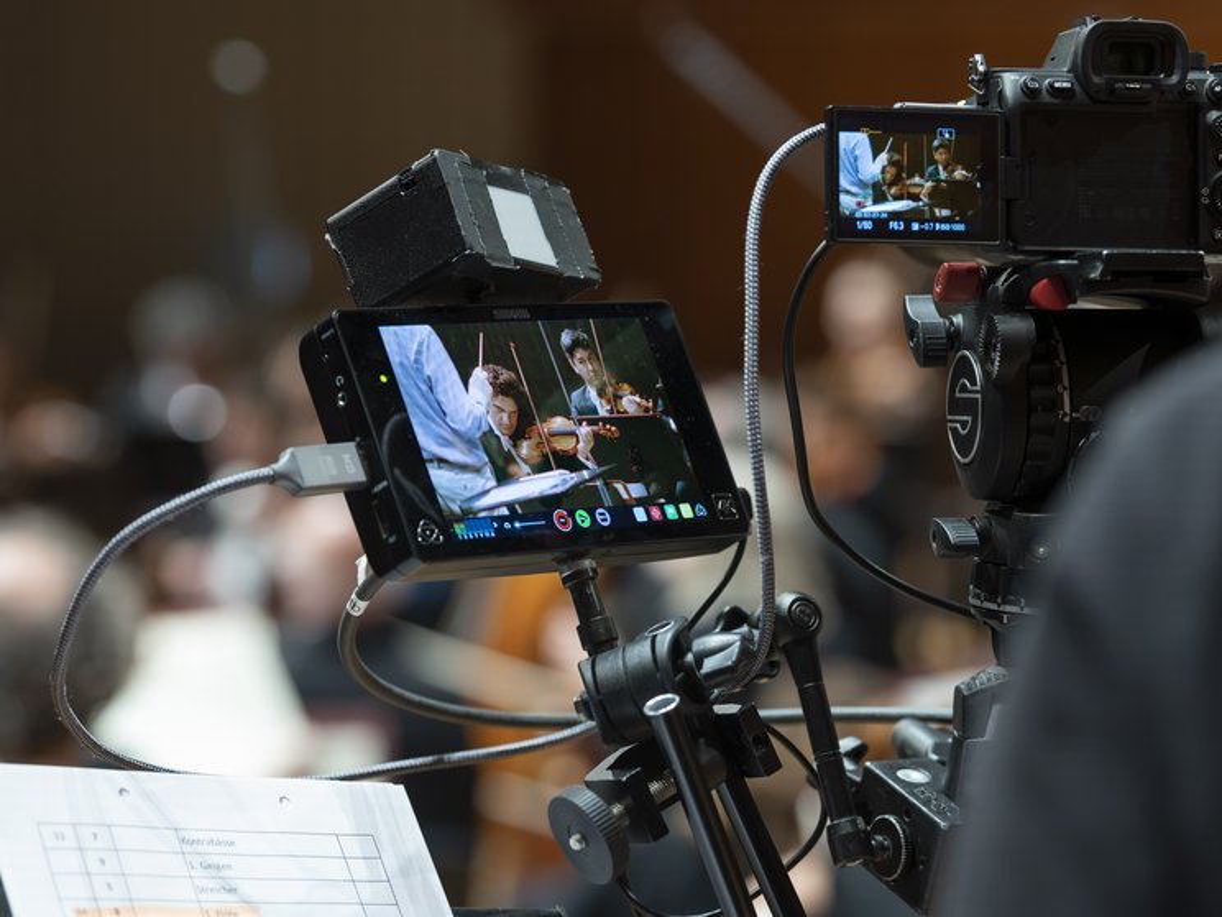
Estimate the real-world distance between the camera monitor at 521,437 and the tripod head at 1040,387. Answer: Roughly 224 millimetres
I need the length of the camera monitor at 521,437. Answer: Roughly 180 millimetres
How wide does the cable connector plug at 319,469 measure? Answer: Roughly 19 millimetres
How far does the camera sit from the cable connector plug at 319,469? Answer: Roughly 1128 millimetres
